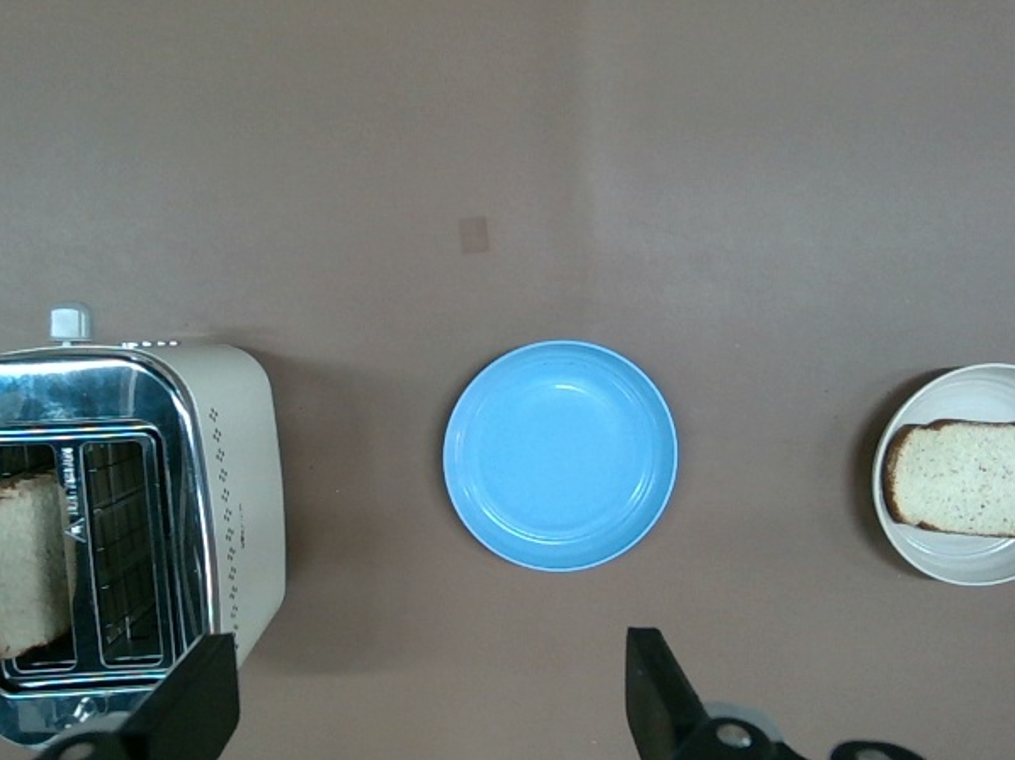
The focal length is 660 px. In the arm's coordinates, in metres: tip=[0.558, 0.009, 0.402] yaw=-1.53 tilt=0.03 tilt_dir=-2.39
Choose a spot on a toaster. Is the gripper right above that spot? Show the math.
Toaster: at (226, 492)
Where the gripper would land: (456, 420)
Error right in the picture: about -0.149 m
Error up in the picture: about -0.026 m
Picture right, in the arm's axes = (cos(yaw), sin(yaw)) = (cos(-1.53), sin(-1.53)) = (0.041, -0.999)
Picture up, in the arm's axes = (-sin(yaw), cos(yaw)) = (0.999, 0.041)
Move = error right * picture right + error up * picture up = -0.149 * (0.041, -0.999) + (-0.026) * (0.999, 0.041) = (-0.032, 0.148) m
Target = tip + move = (0.558, 0.009) + (-0.032, 0.148) = (0.526, 0.157) m
Distance to move = sqrt((-0.032)^2 + 0.148^2) = 0.151 m
Lined up (within 0.02 m)? 0.151 >= 0.02, so no
